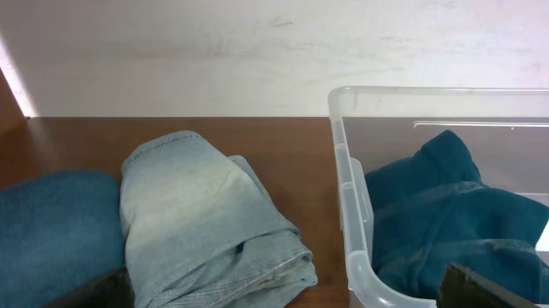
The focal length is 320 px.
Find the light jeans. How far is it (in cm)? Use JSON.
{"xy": [219, 256], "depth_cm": 26.0}
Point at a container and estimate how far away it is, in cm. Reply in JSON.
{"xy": [535, 157], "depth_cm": 37.1}
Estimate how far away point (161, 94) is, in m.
0.61
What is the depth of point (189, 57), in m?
0.57
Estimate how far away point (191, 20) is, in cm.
54.0
